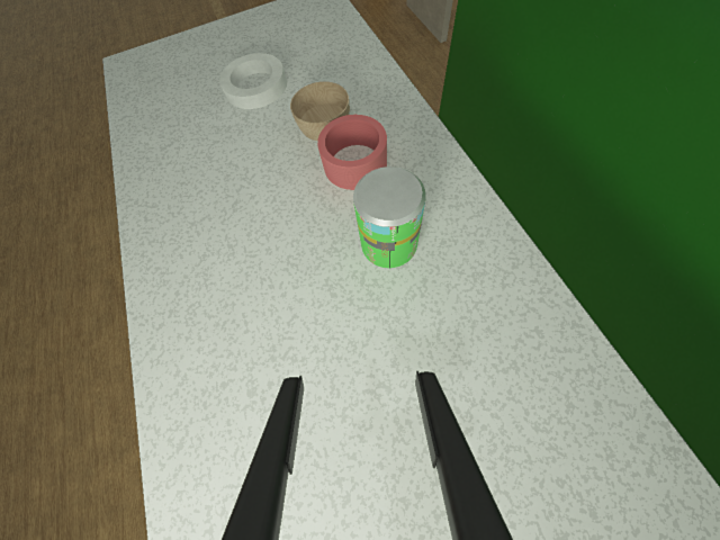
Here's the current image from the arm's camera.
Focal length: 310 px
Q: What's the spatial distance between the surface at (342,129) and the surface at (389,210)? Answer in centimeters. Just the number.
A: 22.0
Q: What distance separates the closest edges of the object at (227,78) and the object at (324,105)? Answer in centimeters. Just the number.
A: 6.4
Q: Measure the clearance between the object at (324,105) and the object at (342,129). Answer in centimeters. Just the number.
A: 1.1
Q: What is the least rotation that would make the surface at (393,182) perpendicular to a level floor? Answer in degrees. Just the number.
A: 90
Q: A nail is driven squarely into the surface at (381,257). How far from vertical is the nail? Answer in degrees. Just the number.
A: 90
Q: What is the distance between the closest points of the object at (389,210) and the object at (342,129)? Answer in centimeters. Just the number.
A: 6.3
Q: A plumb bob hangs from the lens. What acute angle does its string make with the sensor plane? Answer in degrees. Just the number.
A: 66
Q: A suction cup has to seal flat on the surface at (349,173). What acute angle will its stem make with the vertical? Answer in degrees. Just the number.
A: 90
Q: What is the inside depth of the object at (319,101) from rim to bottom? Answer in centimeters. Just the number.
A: 3.6
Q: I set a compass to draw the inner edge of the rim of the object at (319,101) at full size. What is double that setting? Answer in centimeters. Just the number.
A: 8.9
